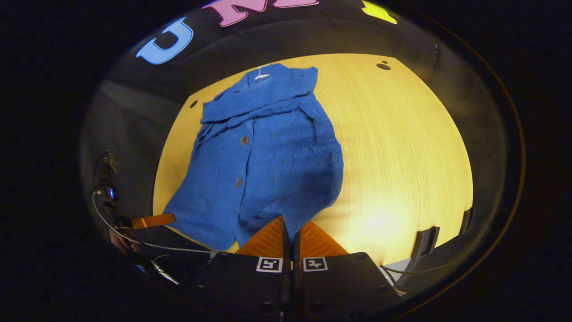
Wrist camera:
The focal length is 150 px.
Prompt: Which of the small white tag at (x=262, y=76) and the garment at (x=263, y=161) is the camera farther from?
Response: small white tag

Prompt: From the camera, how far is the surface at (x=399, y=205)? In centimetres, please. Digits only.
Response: 19

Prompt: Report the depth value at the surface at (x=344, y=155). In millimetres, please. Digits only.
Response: 258

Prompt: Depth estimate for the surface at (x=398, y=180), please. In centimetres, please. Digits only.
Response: 21

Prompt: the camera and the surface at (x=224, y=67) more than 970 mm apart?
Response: No.

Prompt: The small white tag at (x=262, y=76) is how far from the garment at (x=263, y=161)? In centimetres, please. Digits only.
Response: 39

